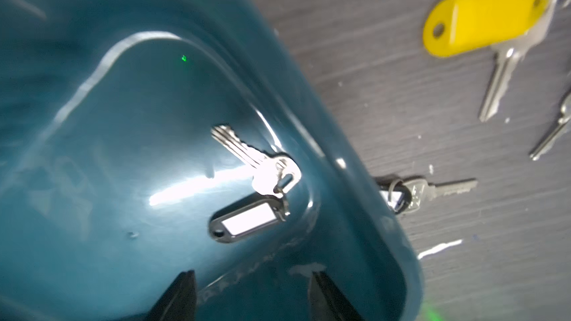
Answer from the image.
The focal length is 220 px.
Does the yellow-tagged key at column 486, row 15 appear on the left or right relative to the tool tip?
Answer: right
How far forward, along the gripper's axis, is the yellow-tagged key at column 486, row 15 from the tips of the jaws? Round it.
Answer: 4cm
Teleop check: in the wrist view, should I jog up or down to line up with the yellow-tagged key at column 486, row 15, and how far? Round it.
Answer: up by 9cm
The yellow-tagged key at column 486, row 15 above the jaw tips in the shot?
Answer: yes
